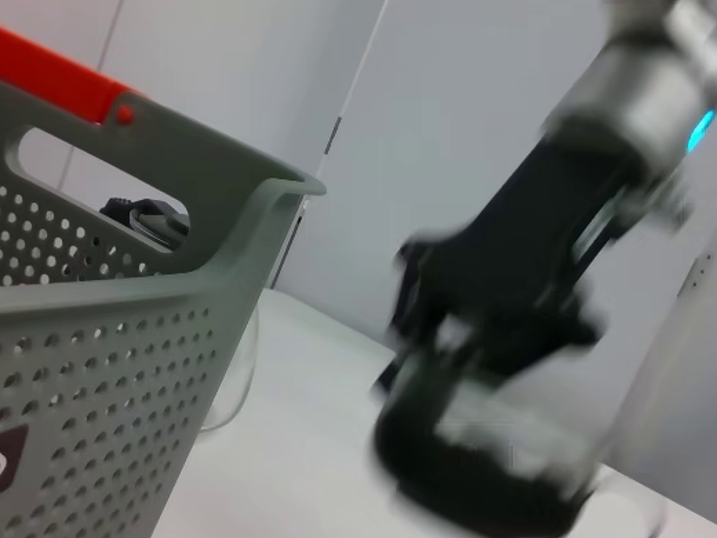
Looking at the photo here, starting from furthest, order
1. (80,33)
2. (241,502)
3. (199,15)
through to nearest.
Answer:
1. (199,15)
2. (80,33)
3. (241,502)

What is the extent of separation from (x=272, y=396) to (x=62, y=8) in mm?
310

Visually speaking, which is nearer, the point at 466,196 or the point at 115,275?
the point at 115,275

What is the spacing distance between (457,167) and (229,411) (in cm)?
44.0

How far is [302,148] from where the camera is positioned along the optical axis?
0.905 m

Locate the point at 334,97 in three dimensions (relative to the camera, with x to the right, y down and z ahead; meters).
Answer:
(-0.026, -0.188, 0.922)

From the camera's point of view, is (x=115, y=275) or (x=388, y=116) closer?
(x=115, y=275)

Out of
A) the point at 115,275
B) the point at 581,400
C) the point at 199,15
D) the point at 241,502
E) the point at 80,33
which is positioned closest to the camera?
the point at 115,275

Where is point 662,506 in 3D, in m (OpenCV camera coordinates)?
(0.277, 0.217, 0.777)

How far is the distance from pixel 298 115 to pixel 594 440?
1.510 ft

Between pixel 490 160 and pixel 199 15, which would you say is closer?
pixel 199 15

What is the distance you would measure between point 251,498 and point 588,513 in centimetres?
32.2

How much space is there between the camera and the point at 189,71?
672 mm

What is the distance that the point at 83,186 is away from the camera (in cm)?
61.7

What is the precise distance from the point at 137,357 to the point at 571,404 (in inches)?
27.57

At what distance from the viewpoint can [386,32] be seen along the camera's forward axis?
3.036 ft

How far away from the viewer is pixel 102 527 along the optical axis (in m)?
0.305

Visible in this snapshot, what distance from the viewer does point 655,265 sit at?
865mm

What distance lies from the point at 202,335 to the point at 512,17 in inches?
26.76

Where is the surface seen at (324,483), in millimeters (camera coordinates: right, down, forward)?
(-22, 138, 541)

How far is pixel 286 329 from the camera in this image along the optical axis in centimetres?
83.5

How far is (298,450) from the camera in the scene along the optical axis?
0.573m

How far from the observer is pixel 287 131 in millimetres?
862
